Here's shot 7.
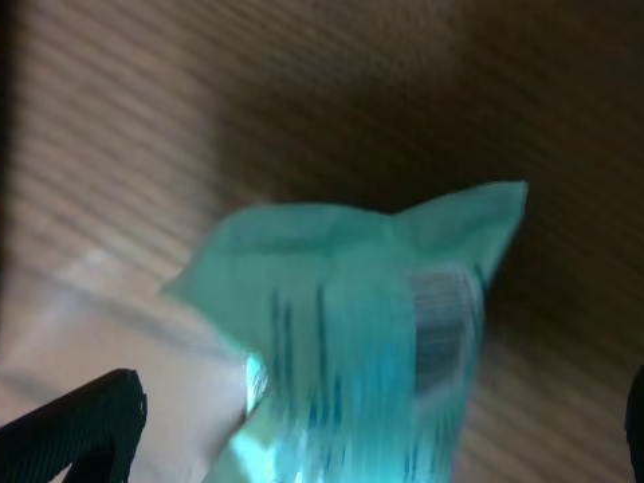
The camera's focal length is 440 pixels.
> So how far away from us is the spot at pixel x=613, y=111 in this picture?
That's 0.094 m.
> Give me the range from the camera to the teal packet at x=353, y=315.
It's roughly 0.074 m from the lens.
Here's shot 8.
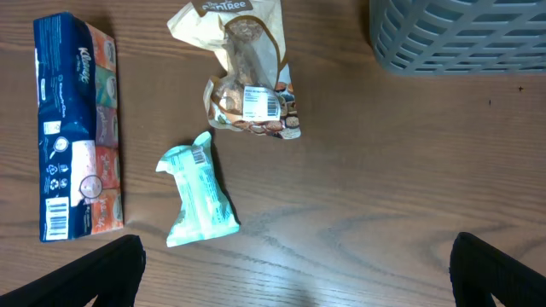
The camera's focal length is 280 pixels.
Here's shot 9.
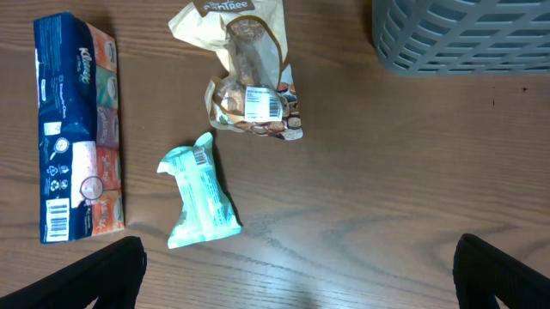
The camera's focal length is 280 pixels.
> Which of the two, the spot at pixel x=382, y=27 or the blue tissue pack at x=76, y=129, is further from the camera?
The blue tissue pack at x=76, y=129.
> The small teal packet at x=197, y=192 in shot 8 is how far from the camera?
I'd estimate 0.321 m.
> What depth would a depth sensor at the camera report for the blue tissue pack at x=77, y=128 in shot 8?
Somewhere near 0.316 m.
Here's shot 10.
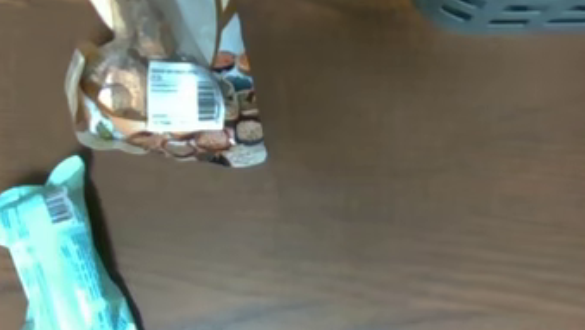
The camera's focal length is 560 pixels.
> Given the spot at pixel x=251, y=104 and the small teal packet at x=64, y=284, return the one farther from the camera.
The spot at pixel x=251, y=104 lies farther out.
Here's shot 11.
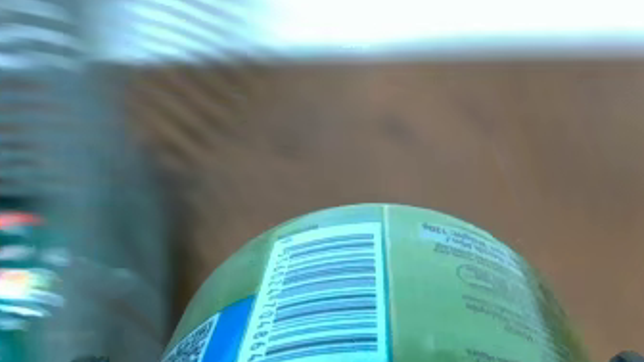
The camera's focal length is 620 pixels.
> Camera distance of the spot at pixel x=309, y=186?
Close to 0.536 m.
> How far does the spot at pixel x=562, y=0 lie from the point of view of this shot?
It's roughly 0.509 m from the lens.
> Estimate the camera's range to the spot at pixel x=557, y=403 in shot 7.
0.116 m from the camera.
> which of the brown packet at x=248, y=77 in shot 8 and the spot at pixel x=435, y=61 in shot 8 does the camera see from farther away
My answer is the brown packet at x=248, y=77 in shot 8.
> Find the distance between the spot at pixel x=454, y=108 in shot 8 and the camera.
I'd say 0.337 m.
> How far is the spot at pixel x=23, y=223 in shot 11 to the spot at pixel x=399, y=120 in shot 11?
The distance is about 0.309 m.
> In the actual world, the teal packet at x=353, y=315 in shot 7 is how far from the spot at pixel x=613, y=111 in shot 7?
Straight line: 0.077 m.
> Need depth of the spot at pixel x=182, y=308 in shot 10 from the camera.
Around 0.343 m.
